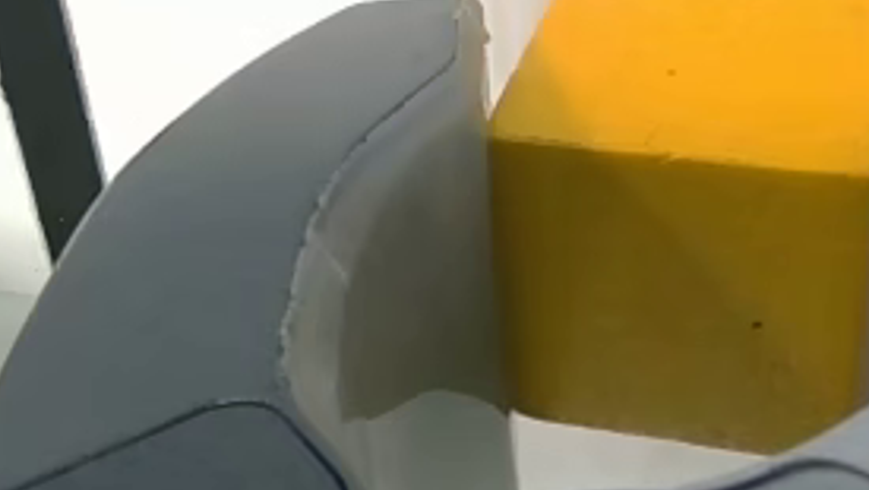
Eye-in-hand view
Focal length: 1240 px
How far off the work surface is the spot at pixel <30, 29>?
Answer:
Its height is 0 mm.
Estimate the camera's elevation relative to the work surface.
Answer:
It's 210 mm up.
